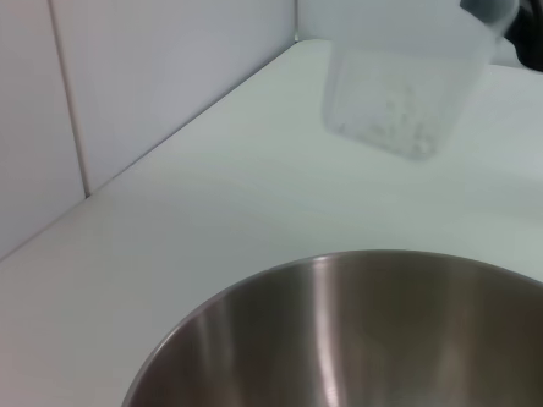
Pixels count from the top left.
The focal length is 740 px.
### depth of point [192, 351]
13.1 inches

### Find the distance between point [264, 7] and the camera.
31.0 inches

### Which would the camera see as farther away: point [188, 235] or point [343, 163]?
point [343, 163]

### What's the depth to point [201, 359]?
13.3 inches

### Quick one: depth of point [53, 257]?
20.7 inches

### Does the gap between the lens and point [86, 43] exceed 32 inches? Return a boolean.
false

